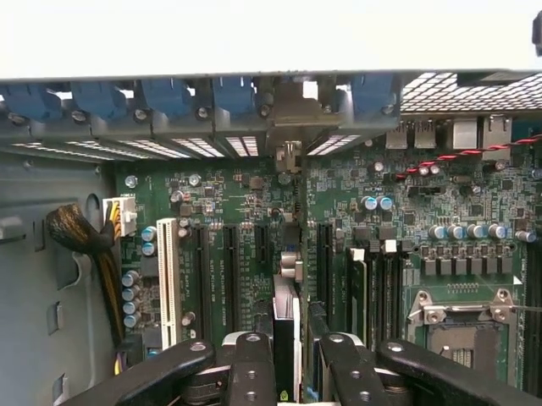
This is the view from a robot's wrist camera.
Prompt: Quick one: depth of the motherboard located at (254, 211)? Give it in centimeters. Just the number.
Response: 22.1

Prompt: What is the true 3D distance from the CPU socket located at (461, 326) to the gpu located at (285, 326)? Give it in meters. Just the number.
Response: 0.163

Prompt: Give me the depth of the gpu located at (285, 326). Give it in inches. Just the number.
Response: 5.0

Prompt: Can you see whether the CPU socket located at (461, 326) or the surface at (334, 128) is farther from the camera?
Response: CPU socket located at (461, 326)

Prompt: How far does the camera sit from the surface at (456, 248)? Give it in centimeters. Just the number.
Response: 22.4

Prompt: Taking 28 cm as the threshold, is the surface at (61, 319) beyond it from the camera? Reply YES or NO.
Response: NO

